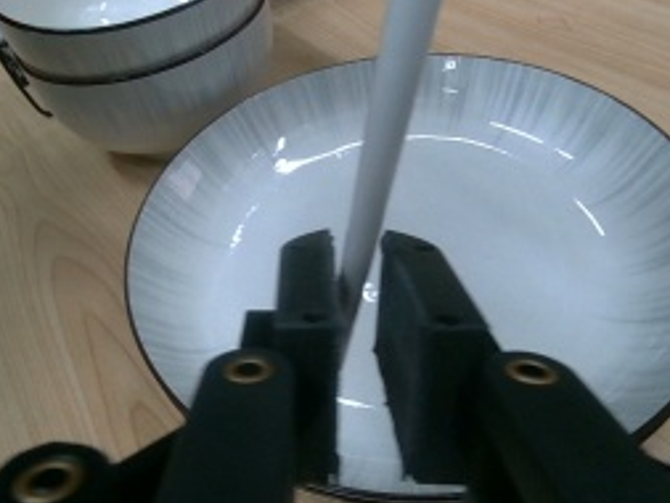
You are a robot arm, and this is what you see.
Please compute the straight-line distance between pixel (x=226, y=33) and pixel (x=504, y=244). I need it in centimeters.
13.2

Verify: pixel (x=448, y=387) has smaller depth from the camera than pixel (x=229, y=165). True or false?
True.

Is pixel (x=570, y=115) less than 50cm away from where the picture was taken? True or false?
True.

Estimate the real-world distance between pixel (x=607, y=348) and pixel (x=229, y=165). I need it in centimeters.
14.7

Distance between pixel (x=178, y=173) and pixel (x=570, y=115) please
I need it in centimeters.
14.6

For this image, is pixel (x=226, y=33) less than 10cm away from the camera? True or false?
False.

which one is more distant pixel (x=607, y=348) or pixel (x=178, y=173)
pixel (x=178, y=173)

Give the depth of pixel (x=504, y=244) relative to the camera. I need it in centimeters.
20.6

